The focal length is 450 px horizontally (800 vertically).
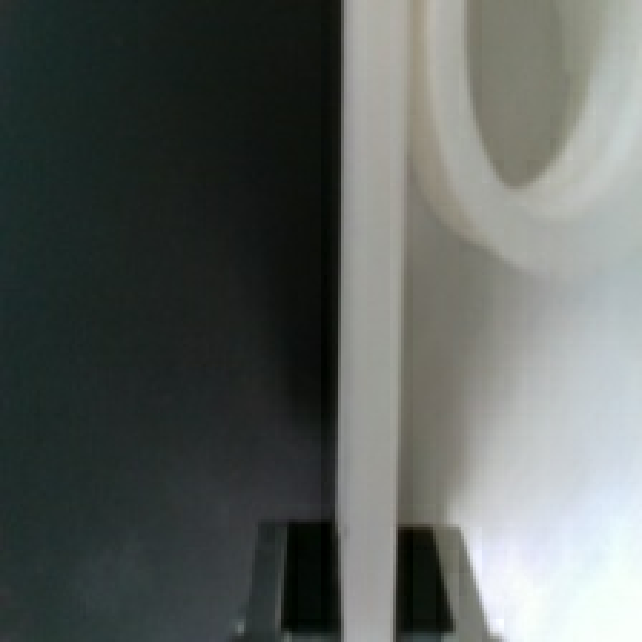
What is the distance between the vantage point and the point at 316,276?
9.7 centimetres

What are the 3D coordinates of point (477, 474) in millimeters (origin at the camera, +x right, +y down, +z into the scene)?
(28, 16, 82)

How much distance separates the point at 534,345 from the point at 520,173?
0.058 feet

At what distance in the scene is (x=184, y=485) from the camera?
10.3 centimetres

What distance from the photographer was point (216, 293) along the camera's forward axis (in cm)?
9.8

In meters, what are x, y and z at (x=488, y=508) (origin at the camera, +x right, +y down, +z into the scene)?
(0.030, 0.020, 0.083)

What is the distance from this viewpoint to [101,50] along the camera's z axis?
94 millimetres

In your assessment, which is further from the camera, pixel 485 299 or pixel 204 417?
pixel 204 417

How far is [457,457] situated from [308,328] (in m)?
0.04

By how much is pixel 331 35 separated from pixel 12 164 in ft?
0.23

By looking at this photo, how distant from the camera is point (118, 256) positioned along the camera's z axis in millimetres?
98

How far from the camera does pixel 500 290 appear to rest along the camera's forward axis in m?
0.08

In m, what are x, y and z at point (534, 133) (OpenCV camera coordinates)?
(0.034, -0.017, 0.075)

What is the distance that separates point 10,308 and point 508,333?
0.10 m

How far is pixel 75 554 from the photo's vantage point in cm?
10.6

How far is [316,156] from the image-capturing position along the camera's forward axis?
0.09 metres

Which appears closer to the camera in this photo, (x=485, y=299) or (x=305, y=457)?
(x=485, y=299)

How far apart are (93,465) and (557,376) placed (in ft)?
0.32

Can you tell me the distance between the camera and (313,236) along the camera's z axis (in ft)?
0.32

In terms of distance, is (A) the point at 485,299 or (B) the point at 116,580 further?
(B) the point at 116,580

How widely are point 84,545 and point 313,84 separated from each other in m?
0.08
